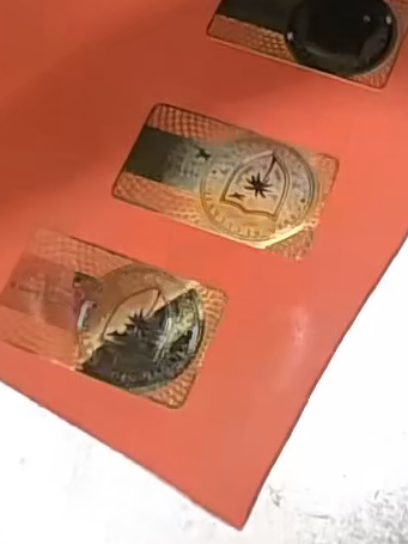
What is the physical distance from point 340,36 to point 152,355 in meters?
0.17

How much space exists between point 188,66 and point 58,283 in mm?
113

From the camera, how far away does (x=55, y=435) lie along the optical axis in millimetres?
294

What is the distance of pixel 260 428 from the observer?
11.07 inches

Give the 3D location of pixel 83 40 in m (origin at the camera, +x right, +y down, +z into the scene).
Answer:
(-0.054, -0.104, 0.333)

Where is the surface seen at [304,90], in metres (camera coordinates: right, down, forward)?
(0.044, -0.080, 0.319)

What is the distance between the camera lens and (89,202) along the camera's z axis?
31.3cm

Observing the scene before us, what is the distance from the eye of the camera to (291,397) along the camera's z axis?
28.4cm

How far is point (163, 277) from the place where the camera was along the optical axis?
300mm

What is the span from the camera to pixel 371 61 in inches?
12.71

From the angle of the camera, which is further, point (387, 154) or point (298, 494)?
point (387, 154)

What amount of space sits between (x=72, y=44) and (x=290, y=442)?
7.69 inches

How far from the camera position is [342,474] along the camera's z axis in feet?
0.90

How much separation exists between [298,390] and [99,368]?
76 millimetres

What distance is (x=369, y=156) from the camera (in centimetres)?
30.8

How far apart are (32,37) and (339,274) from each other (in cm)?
17.1

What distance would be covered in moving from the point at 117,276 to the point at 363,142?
117 mm

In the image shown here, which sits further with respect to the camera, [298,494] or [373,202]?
[373,202]

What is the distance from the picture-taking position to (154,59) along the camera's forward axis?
1.092 ft

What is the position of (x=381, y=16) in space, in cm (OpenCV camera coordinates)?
(8.1, -11.7, 32.7)

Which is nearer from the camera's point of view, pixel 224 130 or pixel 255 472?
pixel 255 472
